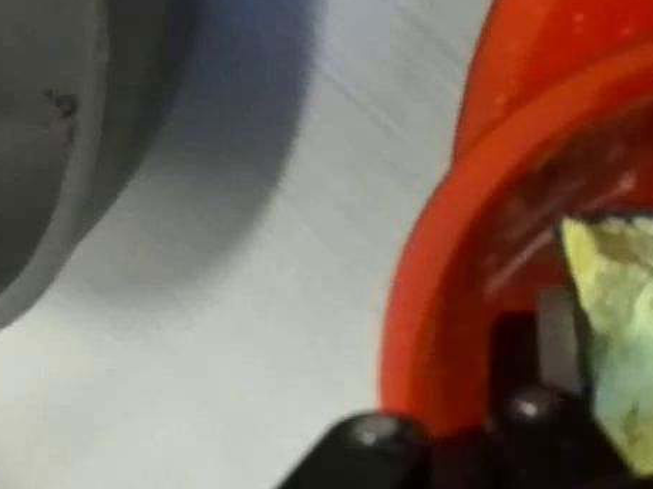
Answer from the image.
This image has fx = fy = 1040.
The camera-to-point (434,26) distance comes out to 20.8 cm.
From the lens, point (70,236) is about 23.6 cm away.
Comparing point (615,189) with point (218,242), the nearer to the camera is point (615,189).
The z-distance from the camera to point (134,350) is 35.6 cm.
